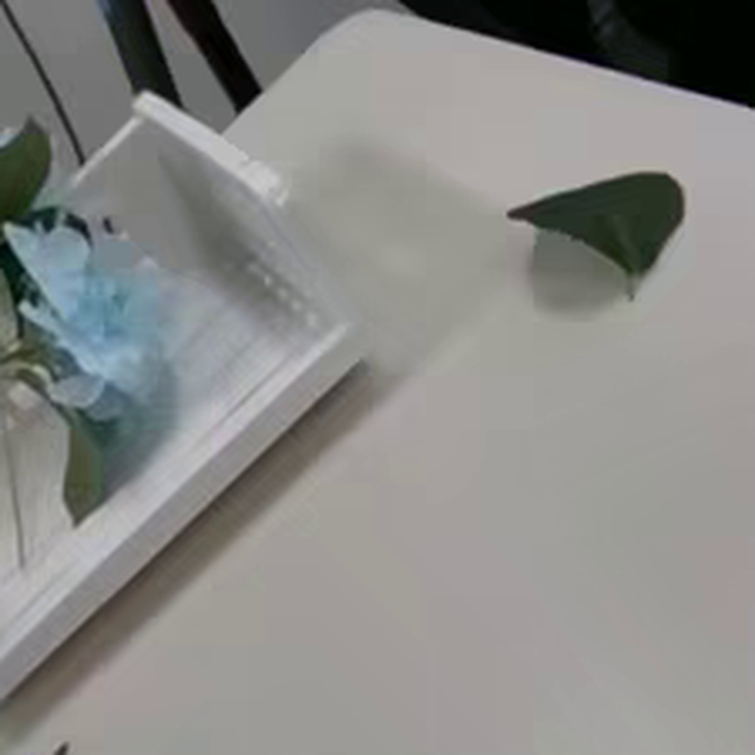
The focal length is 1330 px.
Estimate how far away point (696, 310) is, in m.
0.605
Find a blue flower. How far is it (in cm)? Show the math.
Pixel: (105, 310)
Edges: (78, 234), (119, 414)
Apparent size = √((119 − 78)² + (414 − 234)²) = 185 px
True size ≈ 11.2 cm
Depth = focal length × true size / apparent size = 1330 × 11.2 / 185 = 80.5 cm
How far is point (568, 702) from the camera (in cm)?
51.8
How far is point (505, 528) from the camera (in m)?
0.601
